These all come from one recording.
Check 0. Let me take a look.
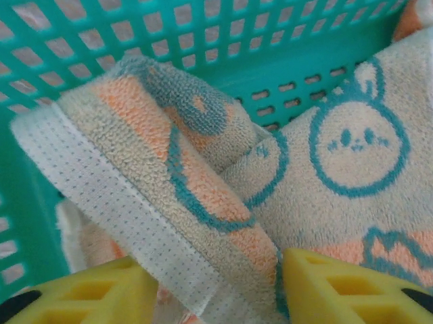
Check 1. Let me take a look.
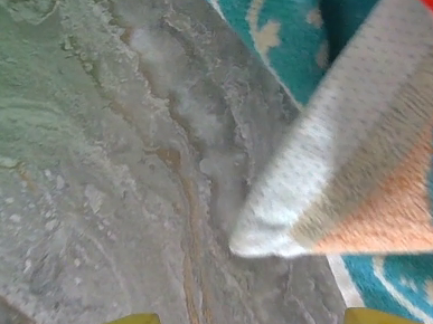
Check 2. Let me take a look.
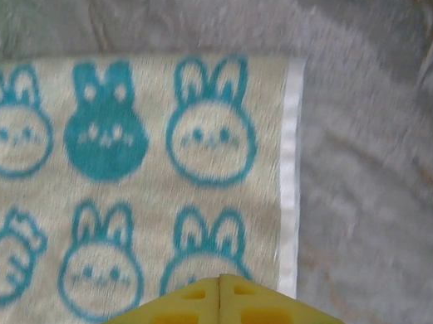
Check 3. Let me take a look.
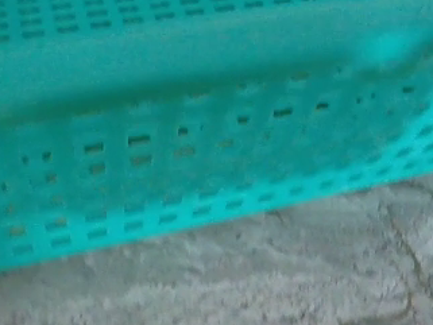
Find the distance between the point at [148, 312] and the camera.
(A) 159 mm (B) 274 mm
(A) 159 mm
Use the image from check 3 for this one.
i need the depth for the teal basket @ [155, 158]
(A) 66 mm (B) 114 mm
(B) 114 mm
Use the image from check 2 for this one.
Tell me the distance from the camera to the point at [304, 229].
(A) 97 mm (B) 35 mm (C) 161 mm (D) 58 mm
(C) 161 mm
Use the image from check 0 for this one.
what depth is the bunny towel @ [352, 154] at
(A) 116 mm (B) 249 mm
(A) 116 mm
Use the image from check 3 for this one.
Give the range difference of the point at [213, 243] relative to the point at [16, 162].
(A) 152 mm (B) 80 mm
(B) 80 mm
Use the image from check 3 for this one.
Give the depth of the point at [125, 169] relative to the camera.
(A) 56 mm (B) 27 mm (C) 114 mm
(C) 114 mm
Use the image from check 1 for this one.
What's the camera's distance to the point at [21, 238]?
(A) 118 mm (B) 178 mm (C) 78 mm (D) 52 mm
(B) 178 mm
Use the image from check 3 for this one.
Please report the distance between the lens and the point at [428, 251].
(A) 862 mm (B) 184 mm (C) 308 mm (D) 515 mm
(B) 184 mm
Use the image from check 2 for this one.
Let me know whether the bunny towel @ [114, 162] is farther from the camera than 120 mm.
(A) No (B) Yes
(B) Yes
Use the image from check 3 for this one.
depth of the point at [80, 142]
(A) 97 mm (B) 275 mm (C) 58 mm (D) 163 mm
(A) 97 mm
